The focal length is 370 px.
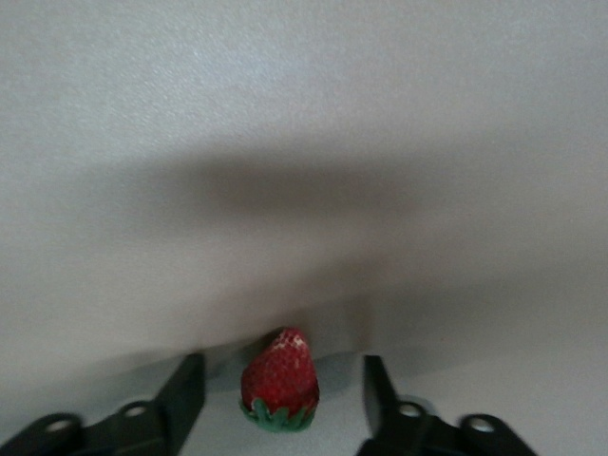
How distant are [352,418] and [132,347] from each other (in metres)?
0.099

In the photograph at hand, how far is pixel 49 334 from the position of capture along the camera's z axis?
13.9cm

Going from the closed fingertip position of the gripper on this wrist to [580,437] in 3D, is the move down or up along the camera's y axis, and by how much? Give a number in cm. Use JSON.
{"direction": "down", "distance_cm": 4.0}

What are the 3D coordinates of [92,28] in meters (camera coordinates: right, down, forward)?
(-0.067, -0.064, 0.115)

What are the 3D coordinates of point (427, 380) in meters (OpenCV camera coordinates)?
(0.054, 0.066, 0.163)

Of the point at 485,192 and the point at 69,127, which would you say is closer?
the point at 69,127

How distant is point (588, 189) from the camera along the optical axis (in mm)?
148

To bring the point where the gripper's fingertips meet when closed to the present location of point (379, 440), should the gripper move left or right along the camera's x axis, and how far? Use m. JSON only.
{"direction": "right", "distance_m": 0.029}

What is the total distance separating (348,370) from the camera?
15.7 centimetres

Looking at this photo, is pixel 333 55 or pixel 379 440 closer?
pixel 379 440

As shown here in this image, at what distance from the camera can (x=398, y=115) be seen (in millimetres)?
132

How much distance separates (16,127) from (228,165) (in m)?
0.069

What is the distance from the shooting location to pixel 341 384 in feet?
0.520

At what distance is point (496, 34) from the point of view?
129mm

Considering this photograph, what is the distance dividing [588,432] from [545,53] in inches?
7.07

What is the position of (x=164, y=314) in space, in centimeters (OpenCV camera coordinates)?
(-5.5, 3.2, 14.2)

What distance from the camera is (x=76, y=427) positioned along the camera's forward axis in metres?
0.102

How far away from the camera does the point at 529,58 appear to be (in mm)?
132

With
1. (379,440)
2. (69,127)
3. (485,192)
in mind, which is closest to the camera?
(379,440)

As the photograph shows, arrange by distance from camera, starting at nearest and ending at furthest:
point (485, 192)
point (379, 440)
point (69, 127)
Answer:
point (379, 440), point (69, 127), point (485, 192)

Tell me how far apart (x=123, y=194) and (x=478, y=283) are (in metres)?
0.143

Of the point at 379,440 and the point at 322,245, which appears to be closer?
the point at 379,440

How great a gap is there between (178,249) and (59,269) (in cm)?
4.3

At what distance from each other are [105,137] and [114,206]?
0.024 m

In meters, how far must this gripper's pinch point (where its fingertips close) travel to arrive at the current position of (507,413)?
0.109

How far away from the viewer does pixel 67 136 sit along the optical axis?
122mm

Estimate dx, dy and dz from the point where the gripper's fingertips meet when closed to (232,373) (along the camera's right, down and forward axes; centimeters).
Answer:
(-2.0, -0.4, -1.3)
